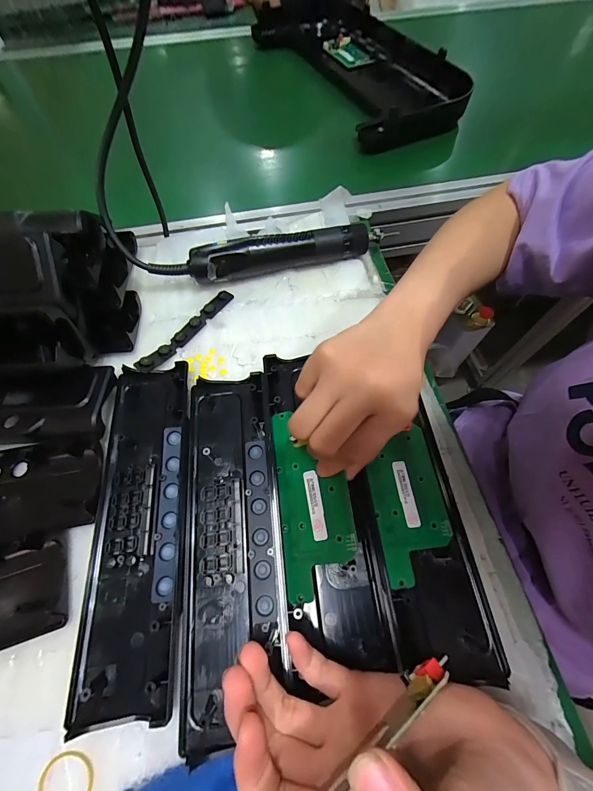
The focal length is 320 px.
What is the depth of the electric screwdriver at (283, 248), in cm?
35.1
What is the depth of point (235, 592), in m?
0.235
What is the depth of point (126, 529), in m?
0.238
